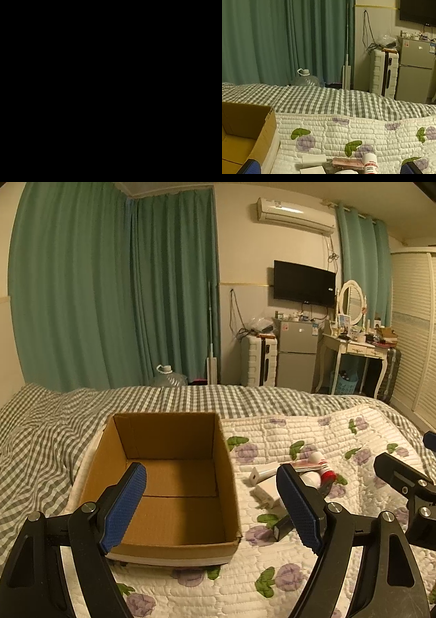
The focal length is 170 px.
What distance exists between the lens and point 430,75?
5.476 feet

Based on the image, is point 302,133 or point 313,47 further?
point 313,47

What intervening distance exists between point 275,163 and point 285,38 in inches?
83.39

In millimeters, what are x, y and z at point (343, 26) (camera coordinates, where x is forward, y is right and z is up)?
(2129, 191, 814)

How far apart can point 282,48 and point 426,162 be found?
7.044 feet

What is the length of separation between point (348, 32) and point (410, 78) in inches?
38.96

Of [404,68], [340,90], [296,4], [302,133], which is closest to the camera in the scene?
[302,133]

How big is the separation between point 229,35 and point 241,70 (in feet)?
1.141

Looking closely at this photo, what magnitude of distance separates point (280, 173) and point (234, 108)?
190 millimetres

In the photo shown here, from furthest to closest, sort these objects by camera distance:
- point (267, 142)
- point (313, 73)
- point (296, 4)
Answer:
point (313, 73), point (296, 4), point (267, 142)

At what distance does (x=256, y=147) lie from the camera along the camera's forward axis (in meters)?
0.251

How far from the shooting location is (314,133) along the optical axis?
0.400 meters

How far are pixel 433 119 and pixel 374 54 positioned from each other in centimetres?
140.7

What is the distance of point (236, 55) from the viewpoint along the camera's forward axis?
1312 mm

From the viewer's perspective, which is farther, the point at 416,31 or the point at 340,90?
the point at 416,31

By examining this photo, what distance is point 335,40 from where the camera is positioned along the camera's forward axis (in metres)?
2.223

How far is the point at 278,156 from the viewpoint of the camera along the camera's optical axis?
36.4 centimetres

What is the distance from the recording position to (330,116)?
16.70 inches

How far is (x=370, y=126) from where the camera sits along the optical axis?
412 millimetres

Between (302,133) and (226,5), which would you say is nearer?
(302,133)

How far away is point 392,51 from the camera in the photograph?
1657 mm

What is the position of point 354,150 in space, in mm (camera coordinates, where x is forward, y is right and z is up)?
(375, 62, -150)

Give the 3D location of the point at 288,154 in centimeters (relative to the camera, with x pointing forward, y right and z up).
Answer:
(37.1, -10.0, -16.0)
